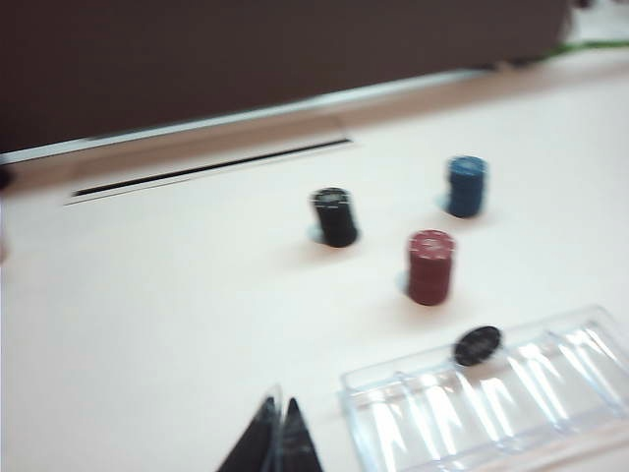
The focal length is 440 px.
[INFO] lateral correction for the black chip at [475, 348]: right
[INFO] approach-axis distance from the fingertips to the black chip at [475, 348]: 17.8cm
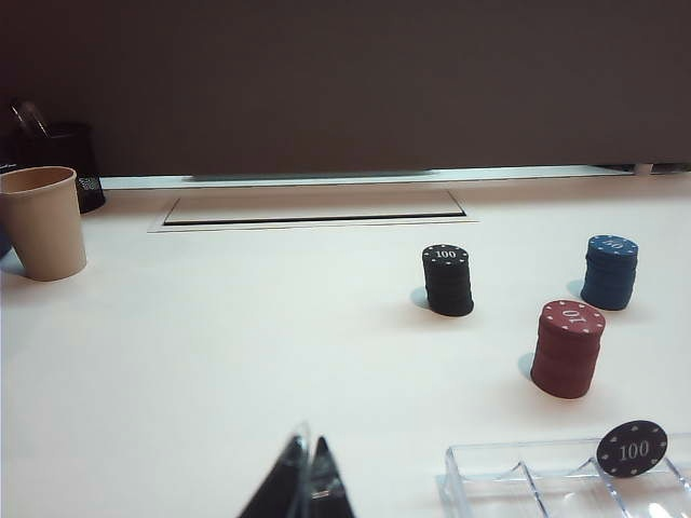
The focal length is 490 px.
[INFO] lateral correction for the black chip at [634, 447]: right
[INFO] approach-axis distance from the fingertips to the black chip at [634, 447]: 11.9cm
